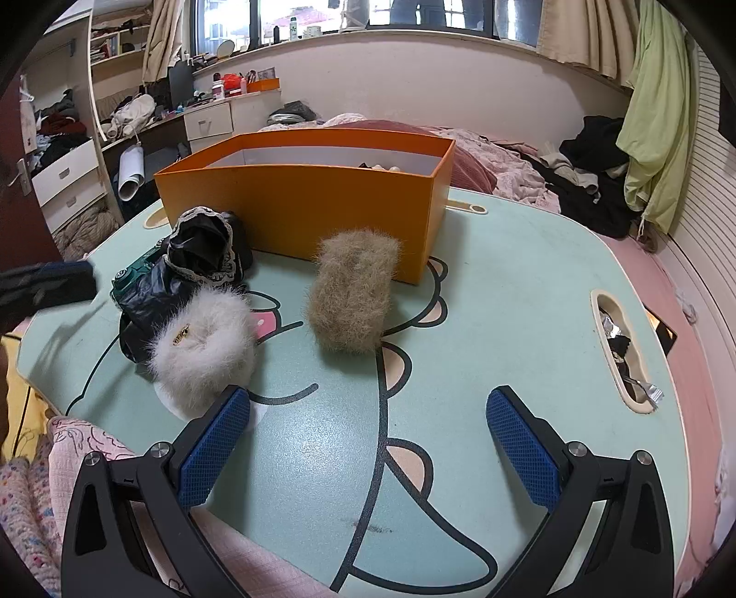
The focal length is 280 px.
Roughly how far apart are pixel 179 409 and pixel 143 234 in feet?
0.78

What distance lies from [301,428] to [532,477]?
87 millimetres

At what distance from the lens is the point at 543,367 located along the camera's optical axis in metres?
0.12

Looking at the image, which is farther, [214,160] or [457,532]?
[214,160]

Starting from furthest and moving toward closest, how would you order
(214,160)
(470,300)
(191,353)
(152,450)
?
(214,160) > (470,300) > (191,353) > (152,450)

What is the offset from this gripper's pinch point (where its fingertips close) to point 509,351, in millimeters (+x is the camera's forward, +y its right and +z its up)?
(3, 70, 15)

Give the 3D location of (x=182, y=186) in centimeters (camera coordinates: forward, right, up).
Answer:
(17.2, -15.0, 9.9)

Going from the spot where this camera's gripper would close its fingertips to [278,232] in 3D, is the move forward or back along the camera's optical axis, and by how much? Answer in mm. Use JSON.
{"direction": "forward", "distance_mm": 46}

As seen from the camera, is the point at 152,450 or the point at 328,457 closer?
the point at 152,450

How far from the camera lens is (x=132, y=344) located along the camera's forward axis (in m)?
0.10

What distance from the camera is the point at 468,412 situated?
0.11m

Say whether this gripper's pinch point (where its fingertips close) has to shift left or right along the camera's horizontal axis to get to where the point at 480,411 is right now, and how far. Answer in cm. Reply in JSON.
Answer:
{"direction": "right", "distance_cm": 4.6}

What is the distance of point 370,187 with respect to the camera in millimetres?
133

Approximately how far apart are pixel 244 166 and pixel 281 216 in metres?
0.04

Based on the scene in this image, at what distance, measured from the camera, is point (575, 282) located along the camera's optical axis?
0.17m

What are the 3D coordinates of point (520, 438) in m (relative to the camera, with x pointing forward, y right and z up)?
(0.079, 0.051, -0.044)

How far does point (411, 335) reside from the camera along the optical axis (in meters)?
0.14

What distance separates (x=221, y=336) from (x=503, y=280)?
0.543 feet

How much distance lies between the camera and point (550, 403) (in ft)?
0.36

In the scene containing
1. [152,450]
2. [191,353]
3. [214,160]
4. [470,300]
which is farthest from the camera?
[214,160]

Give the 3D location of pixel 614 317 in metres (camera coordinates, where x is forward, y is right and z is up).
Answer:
(0.152, 0.181, -0.005)

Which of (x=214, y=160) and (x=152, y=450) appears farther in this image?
(x=214, y=160)

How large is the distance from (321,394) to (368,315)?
0.129ft

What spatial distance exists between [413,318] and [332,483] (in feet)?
0.30

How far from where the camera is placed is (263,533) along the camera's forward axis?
7.1cm

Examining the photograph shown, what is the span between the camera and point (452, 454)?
0.322ft

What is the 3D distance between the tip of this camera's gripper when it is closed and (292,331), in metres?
0.05
